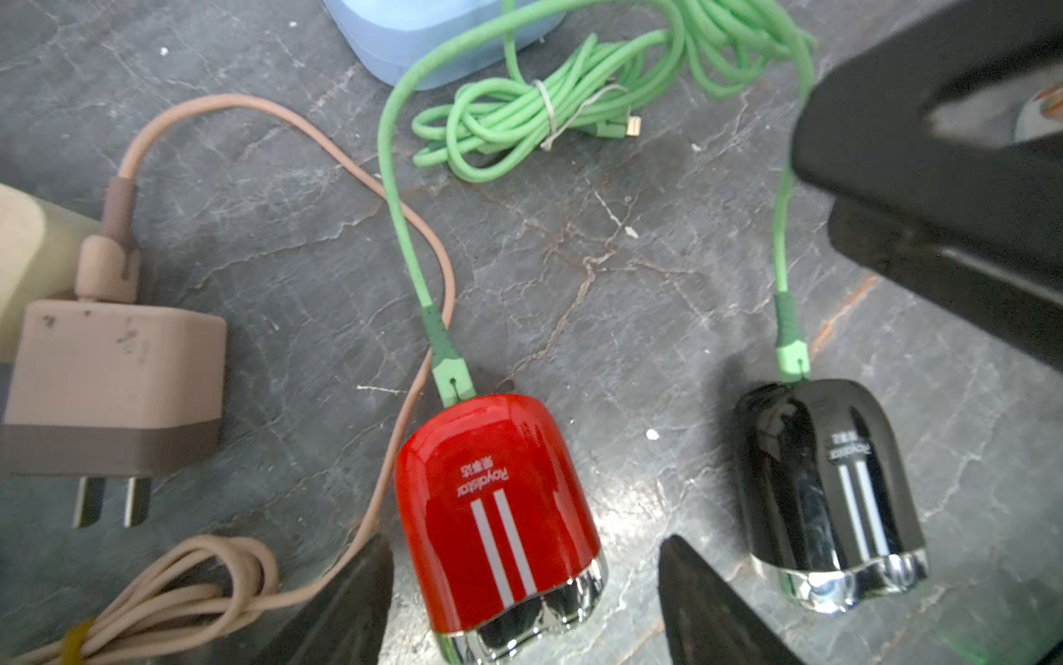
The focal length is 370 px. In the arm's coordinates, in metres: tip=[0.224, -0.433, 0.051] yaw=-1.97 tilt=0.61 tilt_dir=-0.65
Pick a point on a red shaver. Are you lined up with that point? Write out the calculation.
Red shaver: at (494, 507)
Where the gripper would land, going straight down: (521, 529)
Gap right in the picture ≈ -0.008 m
Gap up in the picture ≈ 0.005 m
Picture right, in the arm's axes = (cos(yaw), sin(yaw)) = (cos(-1.97), sin(-1.97)) = (-0.389, -0.921)
Picture up, in the arm's axes = (-sin(yaw), cos(yaw)) = (0.921, -0.389)
Move = gap right · picture right + gap up · picture up = -0.008 · (-0.389, -0.921) + 0.005 · (0.921, -0.389) = (0.008, 0.005) m
New position = tip + move = (0.224, -0.433) + (0.008, 0.005) = (0.232, -0.428) m
Distance to move = √(0.008² + 0.005²) = 0.009 m
Lined up (within 0.02 m)? 0.009 < 0.02, so yes
